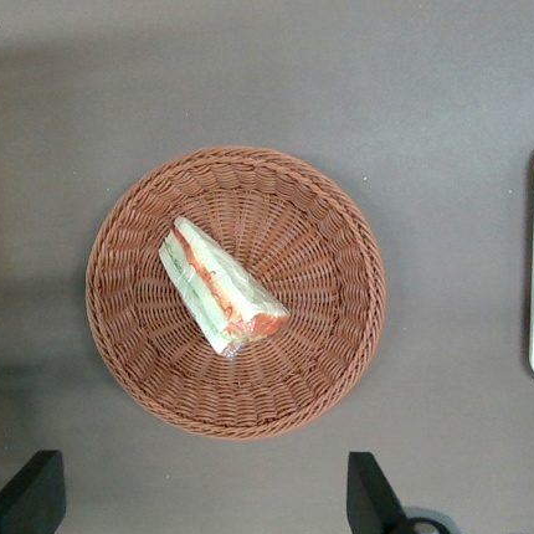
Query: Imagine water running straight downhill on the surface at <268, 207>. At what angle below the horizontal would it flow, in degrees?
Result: 9 deg
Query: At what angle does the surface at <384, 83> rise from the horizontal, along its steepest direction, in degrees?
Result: 0 deg
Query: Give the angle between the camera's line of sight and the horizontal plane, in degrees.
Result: 81 deg
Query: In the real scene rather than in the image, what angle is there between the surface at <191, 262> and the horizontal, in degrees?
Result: 49 deg
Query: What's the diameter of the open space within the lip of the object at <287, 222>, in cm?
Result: 27.3 cm
